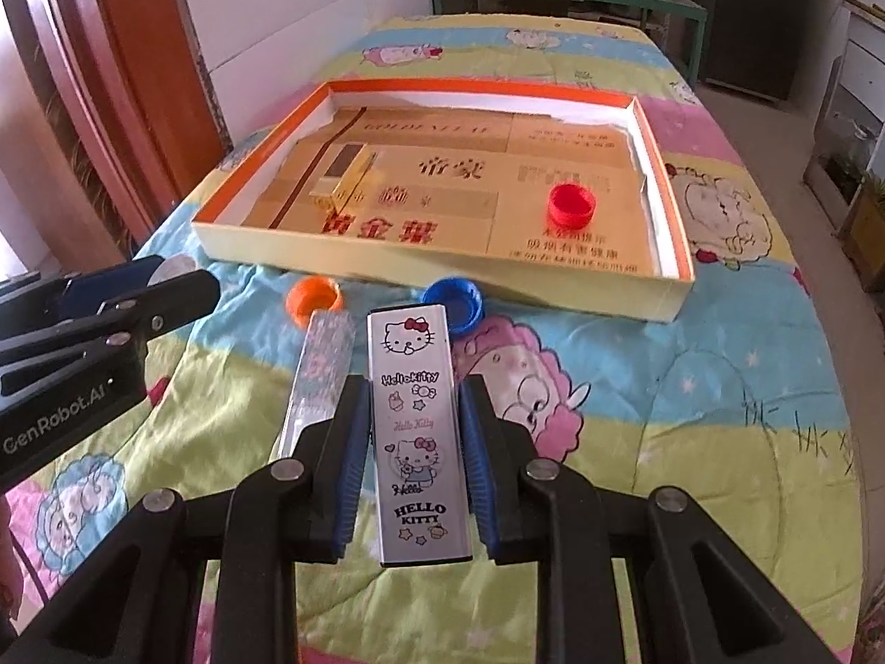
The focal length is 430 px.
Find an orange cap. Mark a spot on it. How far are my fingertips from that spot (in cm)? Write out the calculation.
Where the fingertips would meet: at (420, 395), depth ≈ 12.9 cm
Orange cap: at (314, 296), depth ≈ 23.5 cm
Ahead = object depth − fingertip depth = 23.5 − 12.9 = 10.6 cm
Right of the fingertips ≈ -5.8 cm
Down from the fingertips ≈ -2.5 cm
Distance = √(ahead² + right² + down²) = √(10.6² + (-5.8)² + (-2.5)²) = 12.3 cm
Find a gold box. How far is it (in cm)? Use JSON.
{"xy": [345, 180], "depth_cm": 29.0}
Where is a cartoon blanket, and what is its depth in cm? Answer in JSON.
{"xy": [666, 383], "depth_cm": 18.1}
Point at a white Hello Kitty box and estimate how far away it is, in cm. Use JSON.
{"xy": [417, 417], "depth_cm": 11.5}
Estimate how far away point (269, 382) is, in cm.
20.5
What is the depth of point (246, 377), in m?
0.207
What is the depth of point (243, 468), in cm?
17.5
